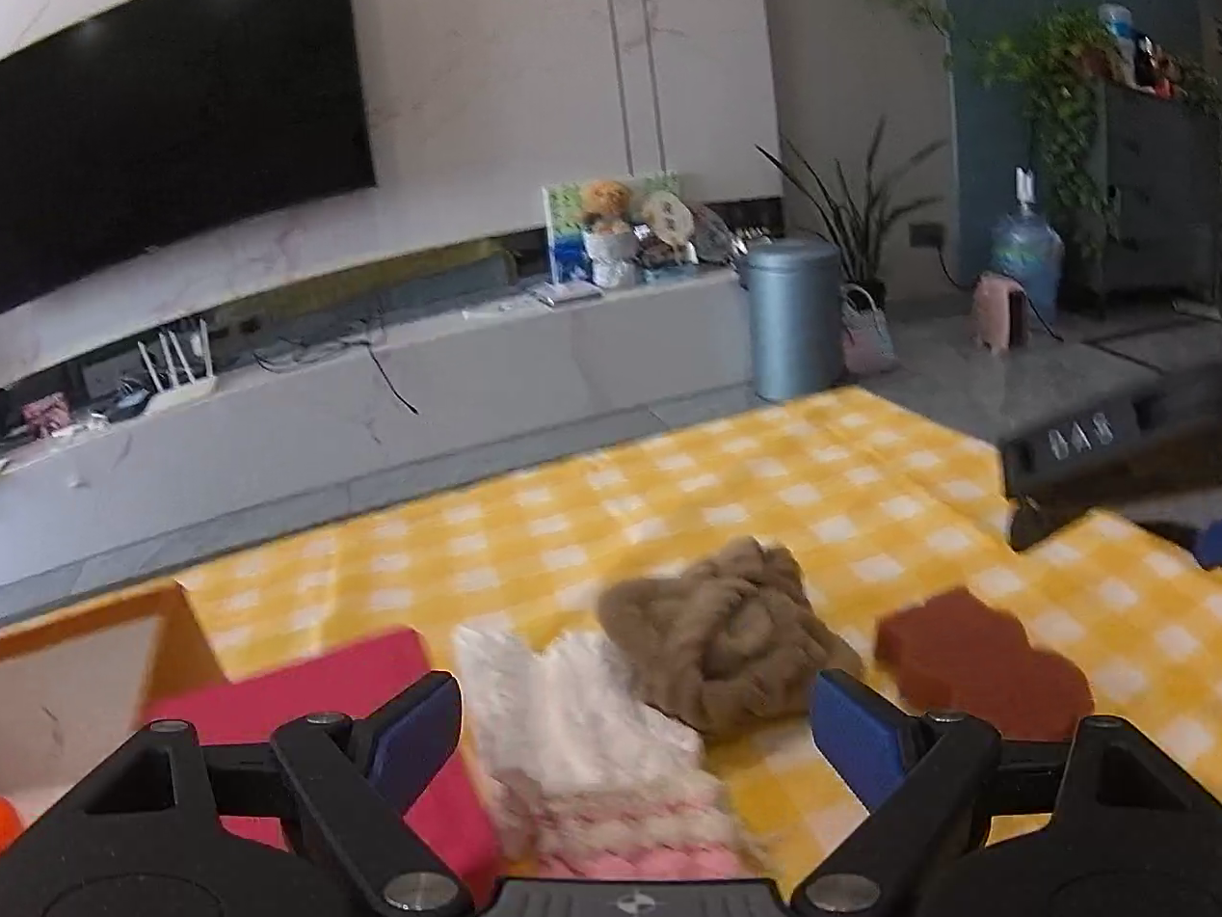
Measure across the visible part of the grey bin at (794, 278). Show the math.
Physical size ≈ 22.3 cm
Edges: (751, 324), (841, 313)
Size in the image = sqrt((841 - 751)^2 + (324 - 313)^2) = 91 px
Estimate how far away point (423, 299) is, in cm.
175.6
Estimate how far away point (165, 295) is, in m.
1.480
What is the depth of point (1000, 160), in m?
2.158
